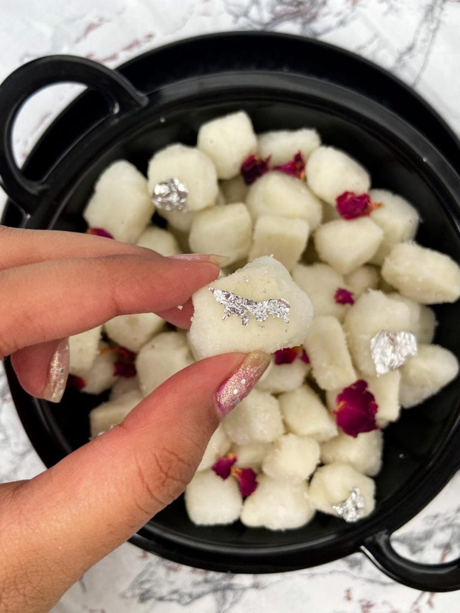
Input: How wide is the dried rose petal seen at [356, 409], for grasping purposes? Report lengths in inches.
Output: approx. 0.6 inches
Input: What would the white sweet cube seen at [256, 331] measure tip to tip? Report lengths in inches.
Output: approx. 1.2 inches
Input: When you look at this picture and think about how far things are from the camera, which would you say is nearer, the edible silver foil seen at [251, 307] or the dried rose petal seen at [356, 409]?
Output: the edible silver foil
